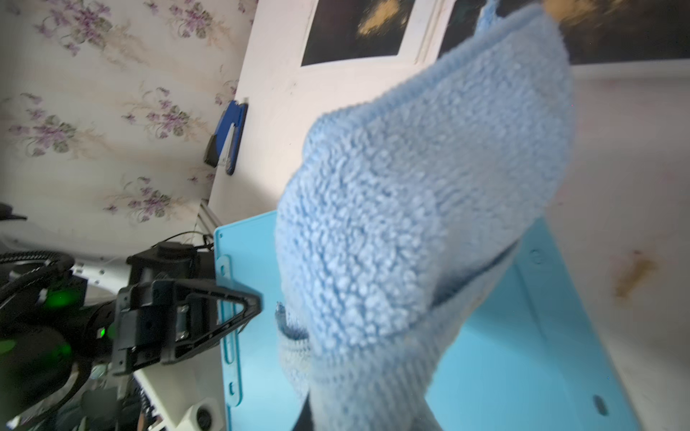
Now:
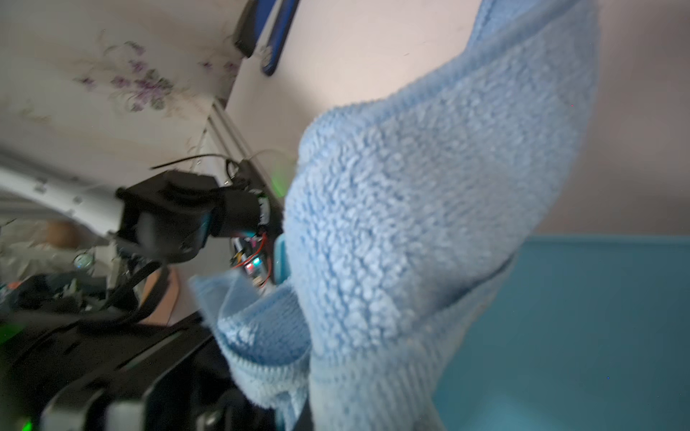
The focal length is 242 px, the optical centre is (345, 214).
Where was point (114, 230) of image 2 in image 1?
[125, 286]
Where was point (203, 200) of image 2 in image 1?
[182, 255]
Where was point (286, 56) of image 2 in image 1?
[240, 161]
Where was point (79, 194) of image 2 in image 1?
[103, 267]
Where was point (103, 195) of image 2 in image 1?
[118, 265]
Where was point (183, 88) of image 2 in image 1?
[178, 198]
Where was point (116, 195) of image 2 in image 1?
[127, 262]
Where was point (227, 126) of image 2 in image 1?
[210, 217]
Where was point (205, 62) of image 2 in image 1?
[192, 177]
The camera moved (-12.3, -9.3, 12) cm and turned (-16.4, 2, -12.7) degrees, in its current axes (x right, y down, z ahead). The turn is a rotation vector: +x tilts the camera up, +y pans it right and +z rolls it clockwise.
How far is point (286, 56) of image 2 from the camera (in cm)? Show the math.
Same point in image 1: (240, 161)
Lens distortion: small, but non-square pixels can throw off triangulation
Depth by eye ≈ 34.4 cm
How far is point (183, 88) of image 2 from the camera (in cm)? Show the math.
Same point in image 1: (178, 198)
Lens distortion: small, but non-square pixels can throw off triangulation
Depth by eye ≈ 46.9 cm
